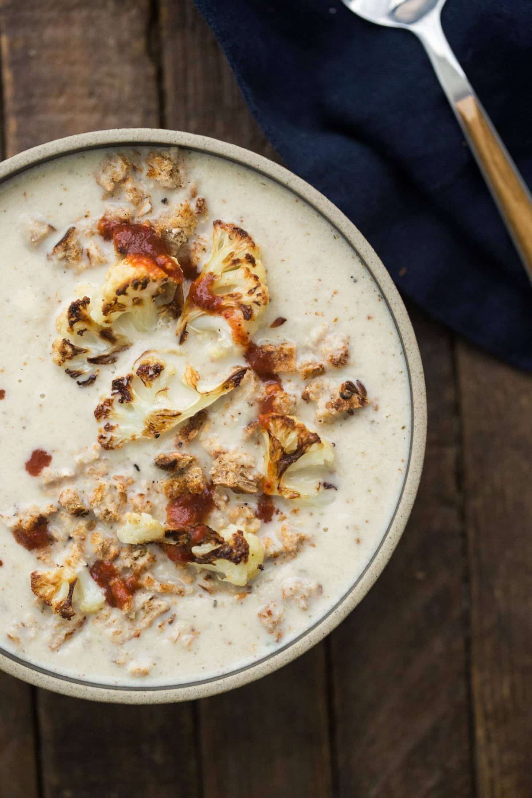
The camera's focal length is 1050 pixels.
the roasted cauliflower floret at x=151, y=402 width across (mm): 22
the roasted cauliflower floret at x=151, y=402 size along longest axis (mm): 45
